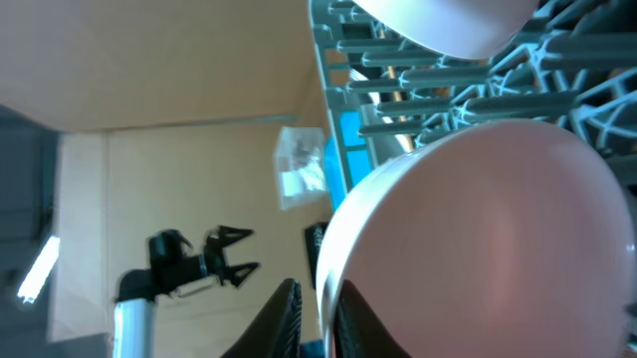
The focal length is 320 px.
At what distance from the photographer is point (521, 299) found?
0.478 feet

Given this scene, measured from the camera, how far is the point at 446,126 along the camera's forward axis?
318mm

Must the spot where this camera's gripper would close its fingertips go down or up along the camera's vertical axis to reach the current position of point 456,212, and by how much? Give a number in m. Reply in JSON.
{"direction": "up", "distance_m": 0.020}

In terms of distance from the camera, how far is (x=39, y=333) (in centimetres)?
273.5

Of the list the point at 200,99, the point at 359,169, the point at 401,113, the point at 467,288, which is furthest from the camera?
the point at 200,99

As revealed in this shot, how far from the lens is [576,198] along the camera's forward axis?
5.04 inches

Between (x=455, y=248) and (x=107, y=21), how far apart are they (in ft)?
2.207

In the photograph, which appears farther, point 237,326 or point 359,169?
point 237,326

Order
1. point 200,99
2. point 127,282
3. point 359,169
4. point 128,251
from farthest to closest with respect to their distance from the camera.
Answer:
point 128,251, point 200,99, point 127,282, point 359,169

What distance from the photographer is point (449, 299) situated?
147mm

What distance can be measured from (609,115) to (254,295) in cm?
111.6

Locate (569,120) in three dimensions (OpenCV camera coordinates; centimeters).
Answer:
(15.8, -3.5, 19.8)

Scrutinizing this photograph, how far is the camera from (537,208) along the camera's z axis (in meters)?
0.136

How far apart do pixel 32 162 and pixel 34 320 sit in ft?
4.511

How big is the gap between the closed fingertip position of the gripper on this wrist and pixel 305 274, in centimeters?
111.9

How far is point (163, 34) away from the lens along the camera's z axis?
0.620 metres

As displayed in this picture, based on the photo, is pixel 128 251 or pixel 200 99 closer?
pixel 200 99

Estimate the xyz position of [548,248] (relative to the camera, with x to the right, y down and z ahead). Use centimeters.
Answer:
(10.2, 3.1, 14.0)

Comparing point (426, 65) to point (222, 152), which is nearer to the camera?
point (426, 65)

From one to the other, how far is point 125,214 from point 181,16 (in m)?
0.758

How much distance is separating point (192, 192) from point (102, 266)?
36.7 centimetres

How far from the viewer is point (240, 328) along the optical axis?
1.110m

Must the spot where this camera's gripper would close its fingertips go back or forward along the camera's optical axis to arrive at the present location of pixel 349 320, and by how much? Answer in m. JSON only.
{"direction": "back", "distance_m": 0.027}

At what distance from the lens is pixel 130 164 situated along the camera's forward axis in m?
1.099

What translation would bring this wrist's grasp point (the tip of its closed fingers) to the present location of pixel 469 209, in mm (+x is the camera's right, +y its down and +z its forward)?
(67, -21, 45)

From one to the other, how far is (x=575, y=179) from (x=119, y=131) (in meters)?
1.250

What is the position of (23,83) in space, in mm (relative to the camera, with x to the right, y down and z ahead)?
(-644, -209, 705)
